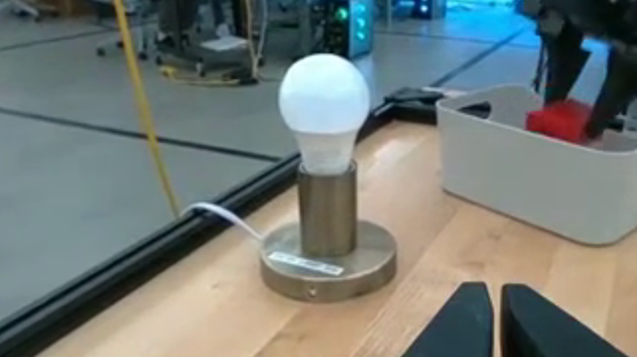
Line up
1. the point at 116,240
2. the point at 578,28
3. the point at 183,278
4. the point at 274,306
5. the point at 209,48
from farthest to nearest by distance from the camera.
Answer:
1. the point at 209,48
2. the point at 116,240
3. the point at 578,28
4. the point at 183,278
5. the point at 274,306

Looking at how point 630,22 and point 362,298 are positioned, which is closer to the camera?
point 362,298

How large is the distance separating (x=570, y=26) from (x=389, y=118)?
0.318 m

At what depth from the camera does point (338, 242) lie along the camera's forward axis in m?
0.455

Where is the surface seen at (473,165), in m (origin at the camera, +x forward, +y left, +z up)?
(0.564, -0.139, 0.012)

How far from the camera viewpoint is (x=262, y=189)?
59.2cm

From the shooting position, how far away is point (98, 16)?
5721 mm

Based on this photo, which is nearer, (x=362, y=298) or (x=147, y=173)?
(x=362, y=298)

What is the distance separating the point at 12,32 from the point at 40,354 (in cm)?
598.2

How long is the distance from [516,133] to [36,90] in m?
4.085

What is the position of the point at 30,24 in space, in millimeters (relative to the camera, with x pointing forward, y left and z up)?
(5915, 2368, 1290)

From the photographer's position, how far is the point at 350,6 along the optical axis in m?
4.371

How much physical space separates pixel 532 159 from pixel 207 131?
2956 mm

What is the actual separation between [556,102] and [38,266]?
1932mm

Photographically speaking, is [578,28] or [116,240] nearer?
[578,28]

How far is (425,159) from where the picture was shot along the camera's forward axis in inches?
27.24

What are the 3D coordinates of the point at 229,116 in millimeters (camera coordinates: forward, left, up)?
(3620, 461, 336)

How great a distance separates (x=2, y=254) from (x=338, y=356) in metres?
2.091

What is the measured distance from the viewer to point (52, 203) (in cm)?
258.8

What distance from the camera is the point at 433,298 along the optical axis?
0.435m

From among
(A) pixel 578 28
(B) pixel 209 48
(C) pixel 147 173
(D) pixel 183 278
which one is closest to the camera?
(D) pixel 183 278

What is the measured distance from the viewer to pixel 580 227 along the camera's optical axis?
1.585 ft

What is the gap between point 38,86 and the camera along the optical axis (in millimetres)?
4248
